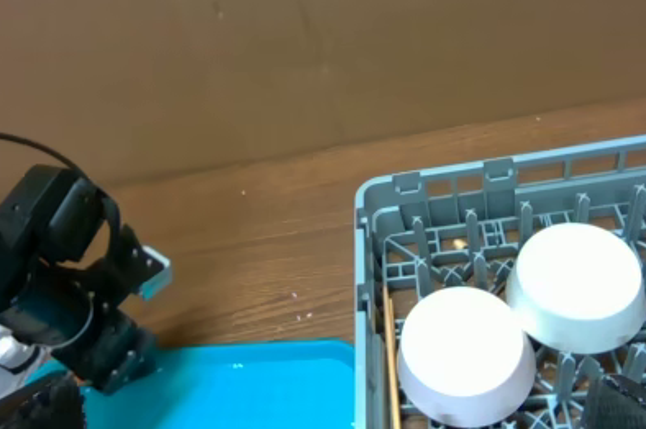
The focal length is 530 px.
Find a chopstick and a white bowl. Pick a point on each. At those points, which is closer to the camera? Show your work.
Chopstick: pixel (389, 305), depth ≈ 56.0 cm
White bowl: pixel (464, 354), depth ≈ 42.2 cm
Comparison: 42.2 < 56.0
Closer to the camera: white bowl
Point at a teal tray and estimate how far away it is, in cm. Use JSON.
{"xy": [232, 428], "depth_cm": 53.1}
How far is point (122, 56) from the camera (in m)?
0.69
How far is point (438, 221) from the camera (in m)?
0.61
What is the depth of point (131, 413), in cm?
57.2
